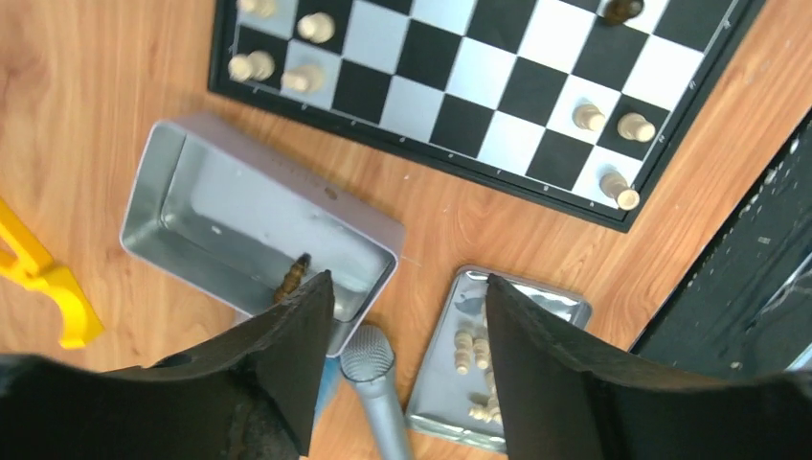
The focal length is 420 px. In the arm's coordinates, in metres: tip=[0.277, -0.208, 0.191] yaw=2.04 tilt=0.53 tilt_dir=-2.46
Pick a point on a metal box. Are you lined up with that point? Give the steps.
Metal box: at (183, 205)
Spot straight below the gripper: (439, 171)
Offset right in the picture ≈ -0.214 m
Offset up in the picture ≈ -0.037 m
Picture right, in the arm's axes = (cos(yaw), sin(yaw)) = (cos(2.04), sin(2.04)) = (-0.452, 0.892)
Picture up, in the arm's axes = (-sin(yaw), cos(yaw)) = (-0.892, -0.452)
Move = offset right × picture right + offset up × picture up = -0.214 × (-0.452, 0.892) + (-0.037) × (-0.892, -0.452) = (0.130, -0.174) m
New position = tip + move = (0.277, -0.208) + (0.130, -0.174) = (0.407, -0.382) m
Length of the move = √(0.130² + (-0.174)²) = 0.217 m
Lined up (within 0.02 m)? 0.217 ≥ 0.02, so no
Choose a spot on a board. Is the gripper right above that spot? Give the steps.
Board: at (499, 78)
Spot straight below the gripper: (439, 171)
Offset right in the picture ≈ 0.038 m
Offset up in the picture ≈ 0.068 m
Picture right, in the arm's axes = (cos(yaw), sin(yaw)) = (cos(2.04), sin(2.04)) = (-0.452, 0.892)
Picture up, in the arm's axes = (-sin(yaw), cos(yaw)) = (-0.892, -0.452)
Move = offset right × picture right + offset up × picture up = 0.038 × (-0.452, 0.892) + 0.068 × (-0.892, -0.452) = (-0.078, 0.003) m
New position = tip + move = (0.277, -0.208) + (-0.078, 0.003) = (0.199, -0.205) m
Length of the move = √((-0.078)² + 0.003²) = 0.078 m
Lined up (within 0.02 m)? 0.078 ≥ 0.02, so no
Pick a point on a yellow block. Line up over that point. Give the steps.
Yellow block: at (42, 278)
Spot straight below the gripper: (439, 171)
Offset right in the picture ≈ -0.348 m
Offset up in the picture ≈ -0.105 m
Picture right, in the arm's axes = (cos(yaw), sin(yaw)) = (cos(2.04), sin(2.04)) = (-0.452, 0.892)
Picture up, in the arm's axes = (-sin(yaw), cos(yaw)) = (-0.892, -0.452)
Move = offset right × picture right + offset up × picture up = -0.348 × (-0.452, 0.892) + (-0.105) × (-0.892, -0.452) = (0.251, -0.263) m
New position = tip + move = (0.277, -0.208) + (0.251, -0.263) = (0.528, -0.471) m
Length of the move = √(0.251² + (-0.263)²) = 0.364 m
Lined up before moving (within 0.02 m)? 0.364 ≥ 0.02, so no
